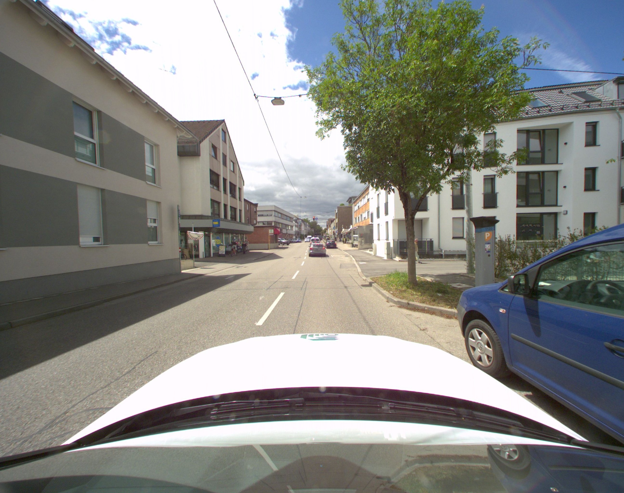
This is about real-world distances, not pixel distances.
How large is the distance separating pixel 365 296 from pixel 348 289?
3.51 feet

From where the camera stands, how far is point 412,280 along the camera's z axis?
24.3 feet

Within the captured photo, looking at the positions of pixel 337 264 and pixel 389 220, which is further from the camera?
pixel 389 220

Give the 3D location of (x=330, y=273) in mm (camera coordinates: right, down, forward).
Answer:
(745, 1430, 12001)

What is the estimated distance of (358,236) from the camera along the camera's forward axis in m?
34.0

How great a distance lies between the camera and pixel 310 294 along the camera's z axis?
23.9ft

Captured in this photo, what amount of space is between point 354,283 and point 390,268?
212 inches

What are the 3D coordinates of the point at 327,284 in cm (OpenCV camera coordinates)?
(41, 147, 877)

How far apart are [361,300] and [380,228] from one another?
17.4 meters

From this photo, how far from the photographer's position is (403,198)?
7.52 m

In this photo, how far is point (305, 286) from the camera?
864 cm

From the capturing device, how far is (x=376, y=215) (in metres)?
24.1

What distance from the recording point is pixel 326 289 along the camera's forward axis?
25.7ft

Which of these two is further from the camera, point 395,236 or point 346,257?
point 346,257

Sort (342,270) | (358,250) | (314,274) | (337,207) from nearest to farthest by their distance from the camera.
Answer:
(314,274) < (342,270) < (358,250) < (337,207)

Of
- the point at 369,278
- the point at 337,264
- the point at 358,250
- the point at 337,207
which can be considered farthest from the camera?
the point at 337,207

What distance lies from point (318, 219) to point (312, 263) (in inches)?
1520

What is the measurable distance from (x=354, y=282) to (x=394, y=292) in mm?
2583

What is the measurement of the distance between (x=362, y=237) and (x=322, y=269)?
2137 cm

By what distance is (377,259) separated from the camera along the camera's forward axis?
19.0 metres

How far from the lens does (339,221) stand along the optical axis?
7198 cm

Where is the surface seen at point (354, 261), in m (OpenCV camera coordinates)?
(3.08, 1.27, 18.78)

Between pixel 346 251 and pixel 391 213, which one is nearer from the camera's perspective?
pixel 391 213
